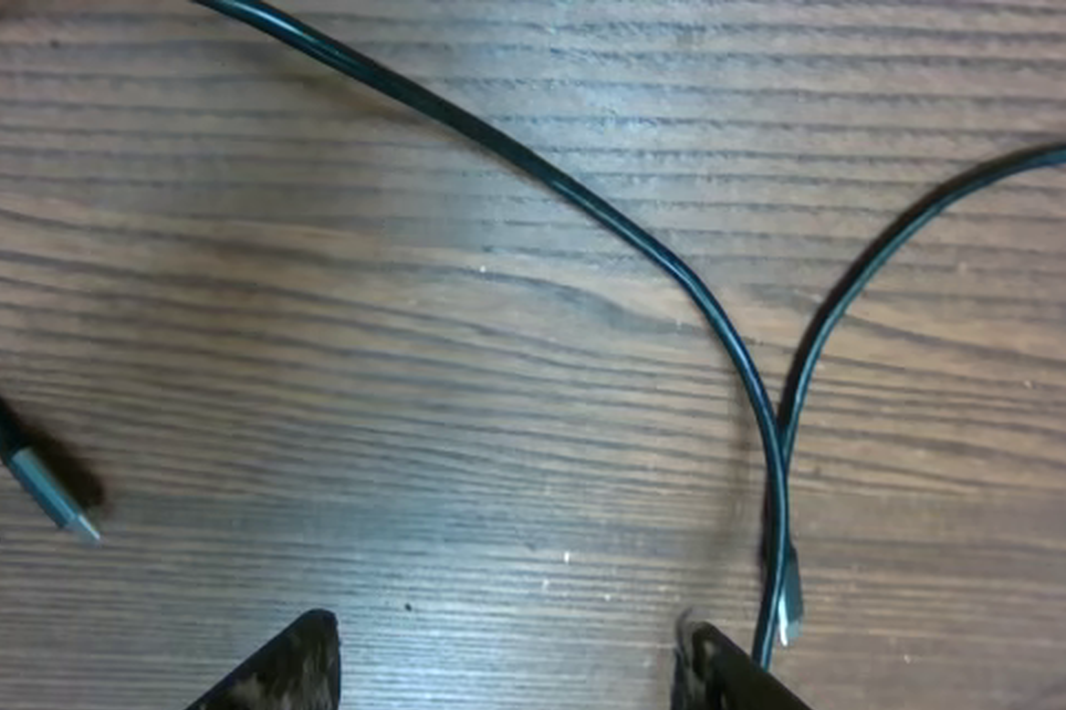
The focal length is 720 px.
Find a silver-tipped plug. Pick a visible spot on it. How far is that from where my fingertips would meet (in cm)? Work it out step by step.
Where the fingertips would meet: at (509, 653), depth: about 9.5 cm
Silver-tipped plug: at (56, 498), depth: about 17.6 cm
Ahead = object depth - fingertip depth = 17.6 - 9.5 = 8.1 cm
Right of the fingertips: about -11.3 cm
Down from the fingertips: about -0.9 cm
Total distance = sqrt(ahead^2 + right^2 + down^2) = sqrt(8.1^2 + (-11.3)^2 + (-0.9)^2) = 13.9 cm
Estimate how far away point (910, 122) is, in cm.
18.5
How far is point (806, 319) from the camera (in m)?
0.198
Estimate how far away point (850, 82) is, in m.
0.180
